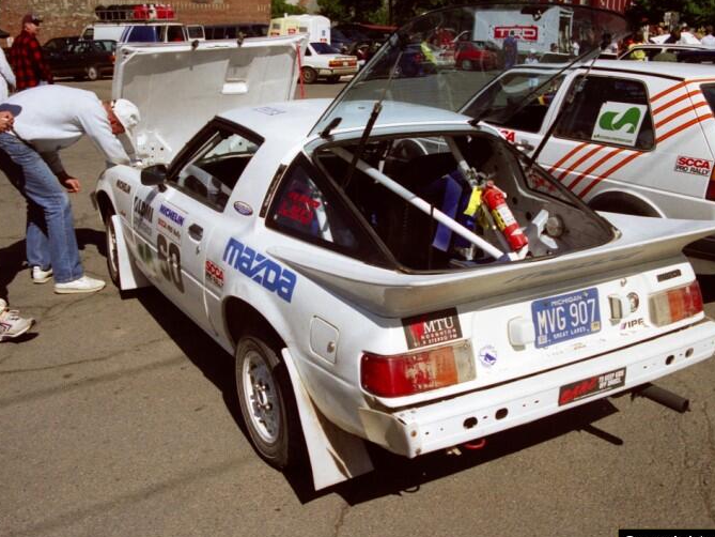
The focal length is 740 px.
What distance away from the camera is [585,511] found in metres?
3.17

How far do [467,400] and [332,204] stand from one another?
41.9 inches

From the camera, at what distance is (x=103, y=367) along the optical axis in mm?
4594

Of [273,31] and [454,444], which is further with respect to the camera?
[273,31]

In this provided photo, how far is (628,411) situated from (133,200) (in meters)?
3.36

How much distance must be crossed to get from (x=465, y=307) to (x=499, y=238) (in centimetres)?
106

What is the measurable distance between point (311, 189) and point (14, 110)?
298 cm

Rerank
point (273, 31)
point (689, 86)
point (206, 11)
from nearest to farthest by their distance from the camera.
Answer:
point (689, 86)
point (273, 31)
point (206, 11)

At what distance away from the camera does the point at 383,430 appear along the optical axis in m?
2.75

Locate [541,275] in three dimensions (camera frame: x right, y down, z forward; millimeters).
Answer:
(722, 27, 2903)

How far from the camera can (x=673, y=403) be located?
3428 mm

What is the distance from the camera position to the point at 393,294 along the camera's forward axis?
258cm

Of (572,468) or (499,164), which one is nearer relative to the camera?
(572,468)

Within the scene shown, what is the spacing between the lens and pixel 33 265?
612cm

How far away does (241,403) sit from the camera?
3678 millimetres

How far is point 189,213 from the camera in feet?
13.5

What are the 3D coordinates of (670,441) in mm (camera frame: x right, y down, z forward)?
(1588, 876, 3740)

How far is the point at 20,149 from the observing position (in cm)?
533

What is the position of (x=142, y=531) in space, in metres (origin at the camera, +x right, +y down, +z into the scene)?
(-0.90, 1.09, 3.08)

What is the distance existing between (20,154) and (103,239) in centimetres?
203

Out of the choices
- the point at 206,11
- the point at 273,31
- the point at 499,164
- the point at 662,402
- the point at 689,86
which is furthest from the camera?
the point at 206,11

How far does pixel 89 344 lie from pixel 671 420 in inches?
142

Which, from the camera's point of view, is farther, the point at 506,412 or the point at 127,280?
the point at 127,280
